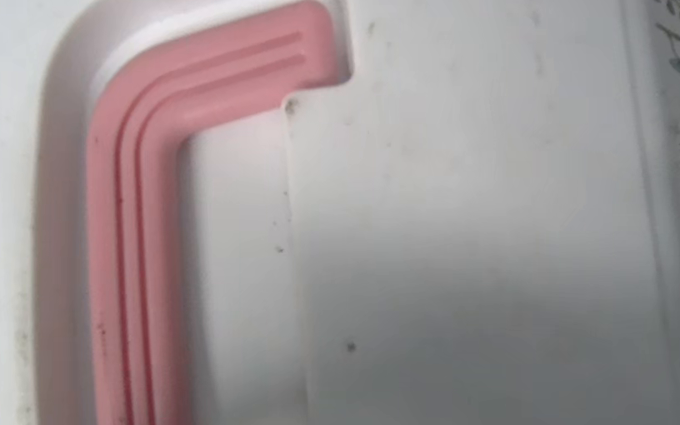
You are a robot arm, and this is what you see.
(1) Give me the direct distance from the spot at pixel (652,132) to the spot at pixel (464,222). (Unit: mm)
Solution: They're about 35 millimeters apart.
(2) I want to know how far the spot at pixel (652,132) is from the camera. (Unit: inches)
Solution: That's 4.0 inches.
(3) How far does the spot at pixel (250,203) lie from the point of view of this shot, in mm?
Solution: Approximately 114 millimeters.
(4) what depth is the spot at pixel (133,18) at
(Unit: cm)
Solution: The spot at pixel (133,18) sits about 11.8 centimeters away.
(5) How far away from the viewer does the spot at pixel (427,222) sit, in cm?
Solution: Estimated at 10.3 centimeters.
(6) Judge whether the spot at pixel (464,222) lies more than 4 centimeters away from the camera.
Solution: Yep
